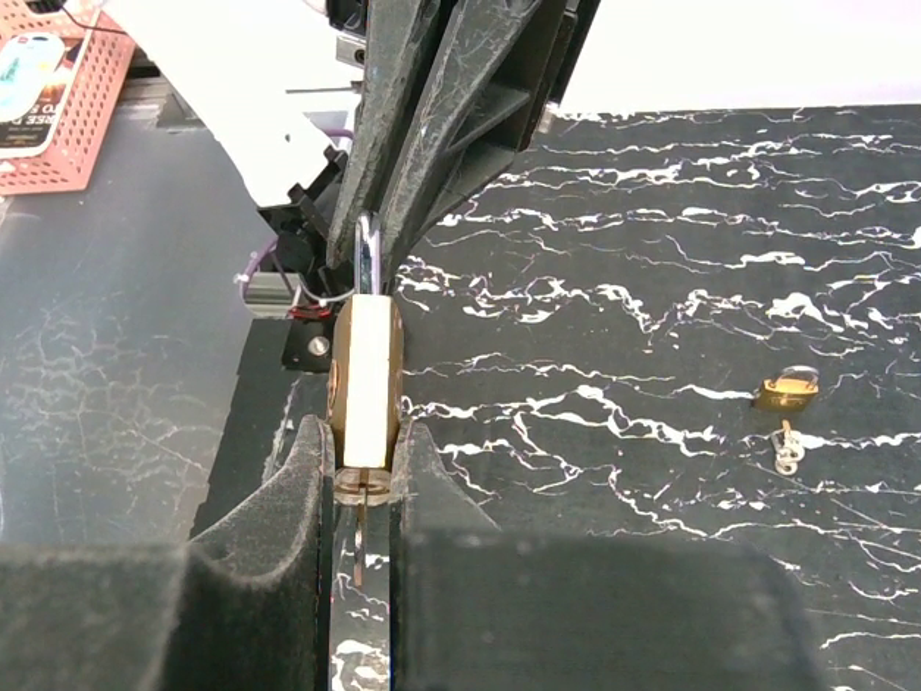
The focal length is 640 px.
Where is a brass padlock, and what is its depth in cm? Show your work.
Position in the image: (788, 390)
Edges: (761, 389), (818, 389)
Span in the image = 818 - 761 = 57 px
Real span ≈ 4.1 cm
Depth = focal length × real span / span in the image = 640 × 4.1 / 57 = 46.0 cm
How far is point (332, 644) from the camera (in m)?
0.086
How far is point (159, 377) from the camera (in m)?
0.613
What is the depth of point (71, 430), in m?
0.598
